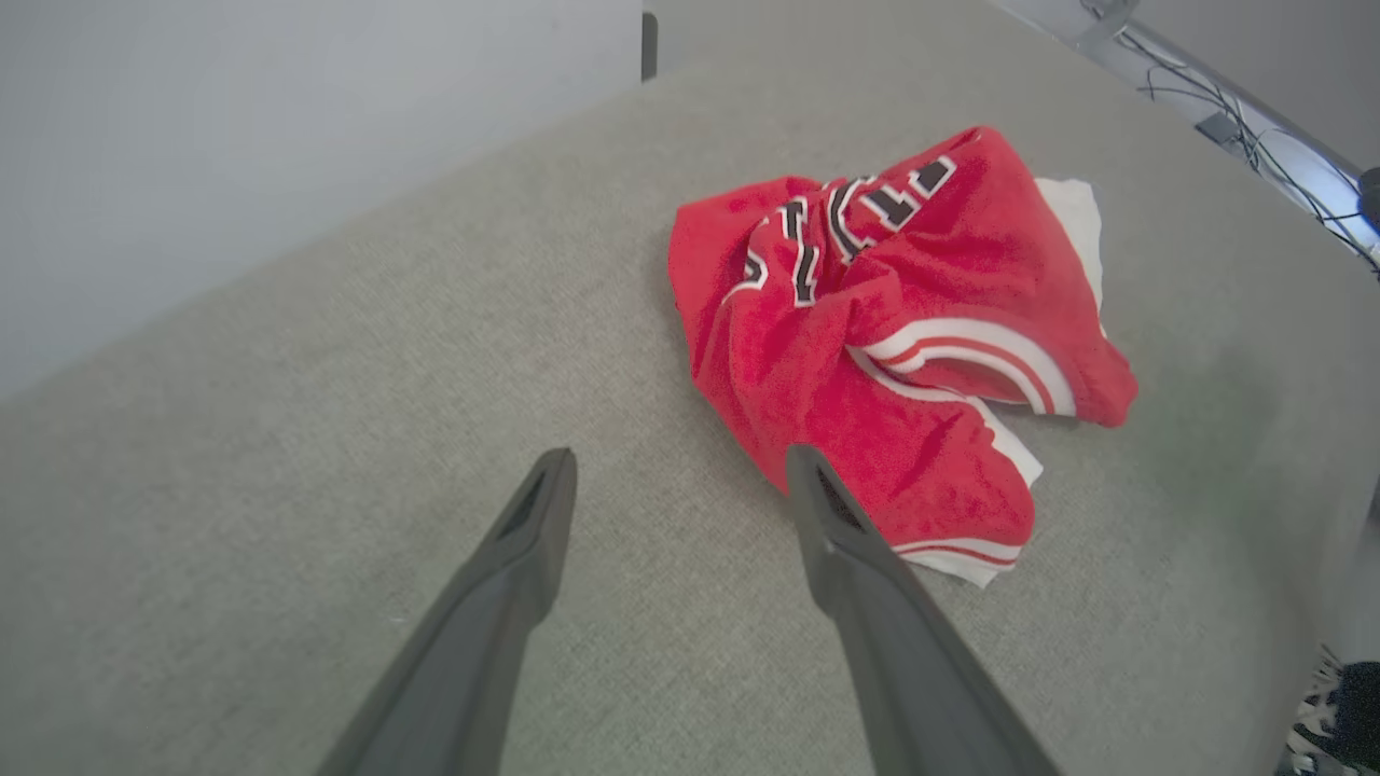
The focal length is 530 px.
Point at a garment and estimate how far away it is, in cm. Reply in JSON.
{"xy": [861, 324], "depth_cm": 18.6}
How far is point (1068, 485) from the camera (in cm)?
24.3
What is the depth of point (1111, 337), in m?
0.29
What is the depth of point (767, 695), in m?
0.18
